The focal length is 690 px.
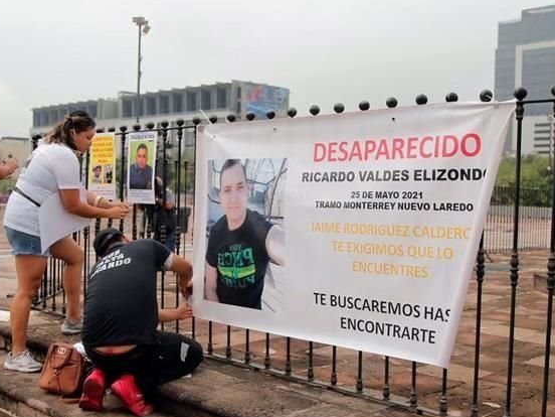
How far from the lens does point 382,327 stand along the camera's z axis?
3.30 metres

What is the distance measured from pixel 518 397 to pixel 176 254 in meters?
2.26

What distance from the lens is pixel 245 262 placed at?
13.1 feet

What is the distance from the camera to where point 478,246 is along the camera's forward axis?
3.01 meters

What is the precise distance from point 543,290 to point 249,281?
514 cm

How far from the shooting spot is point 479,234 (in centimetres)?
296

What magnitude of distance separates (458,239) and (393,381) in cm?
142

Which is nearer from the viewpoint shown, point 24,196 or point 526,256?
point 24,196

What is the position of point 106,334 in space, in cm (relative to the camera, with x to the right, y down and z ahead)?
(-94, 69, 375)

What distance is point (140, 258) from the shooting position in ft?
13.0

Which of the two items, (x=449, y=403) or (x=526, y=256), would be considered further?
(x=526, y=256)

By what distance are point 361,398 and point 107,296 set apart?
149 cm

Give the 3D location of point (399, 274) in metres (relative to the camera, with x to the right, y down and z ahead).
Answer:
(0.56, 0.30, 3.21)

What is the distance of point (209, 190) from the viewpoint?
428 cm

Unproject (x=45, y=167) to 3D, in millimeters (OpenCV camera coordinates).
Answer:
(-1542, -270, 4565)

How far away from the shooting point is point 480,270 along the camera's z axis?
318cm

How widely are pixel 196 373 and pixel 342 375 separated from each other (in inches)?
35.5

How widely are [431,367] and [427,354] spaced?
1497 millimetres

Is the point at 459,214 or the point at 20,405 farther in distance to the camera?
the point at 20,405

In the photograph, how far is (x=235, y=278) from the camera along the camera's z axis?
407 centimetres

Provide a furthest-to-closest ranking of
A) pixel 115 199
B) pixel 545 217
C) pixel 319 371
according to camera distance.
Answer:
pixel 545 217, pixel 115 199, pixel 319 371

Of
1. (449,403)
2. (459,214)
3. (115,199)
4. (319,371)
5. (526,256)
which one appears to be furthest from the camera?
(526,256)

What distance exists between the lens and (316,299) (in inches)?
142
